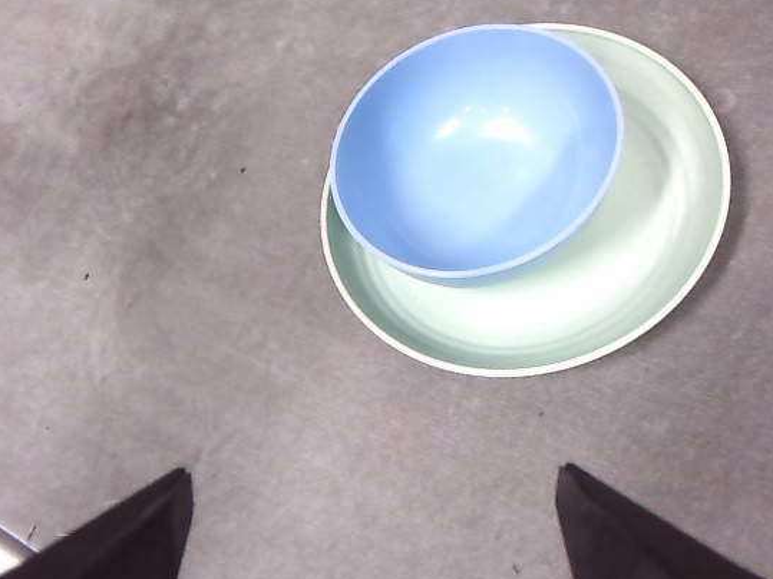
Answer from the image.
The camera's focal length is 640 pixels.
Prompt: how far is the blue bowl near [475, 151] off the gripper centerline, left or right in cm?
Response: About 5.8 cm to the right.

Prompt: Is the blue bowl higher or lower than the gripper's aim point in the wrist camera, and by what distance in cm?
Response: Shift 3.4 cm up to line up.

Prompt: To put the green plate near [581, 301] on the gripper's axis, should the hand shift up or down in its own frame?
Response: Move the gripper down.

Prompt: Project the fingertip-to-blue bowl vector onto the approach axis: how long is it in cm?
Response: About 28.2 cm, forward only.

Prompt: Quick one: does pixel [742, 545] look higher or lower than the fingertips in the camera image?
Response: Pixel [742, 545] is lower in the camera image.

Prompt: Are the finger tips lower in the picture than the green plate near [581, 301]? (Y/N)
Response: Y.

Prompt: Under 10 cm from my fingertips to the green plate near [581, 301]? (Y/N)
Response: N.

